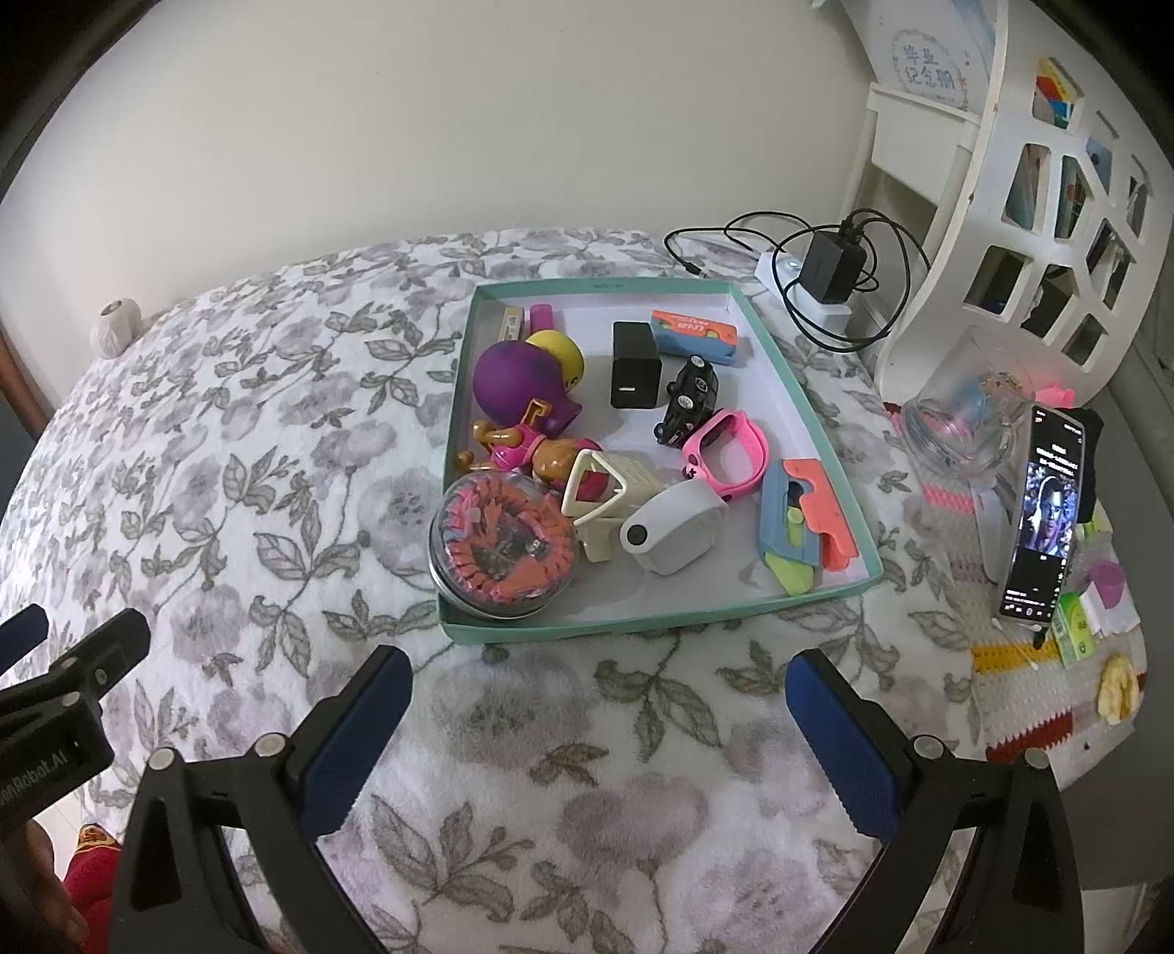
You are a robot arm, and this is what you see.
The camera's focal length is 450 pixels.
A gripper closing on the white case needs an opening of about 0.05 meters.
The real-world width of the black charger cube is close to 0.03 meters.
In camera coordinates, the purple ball toy has a depth of 0.24 meters.
The true width of the round tin is 0.07 meters.
Measured point to point, the pink watch near (726, 447) and the black toy car near (686, 399) are 0.05 meters apart.
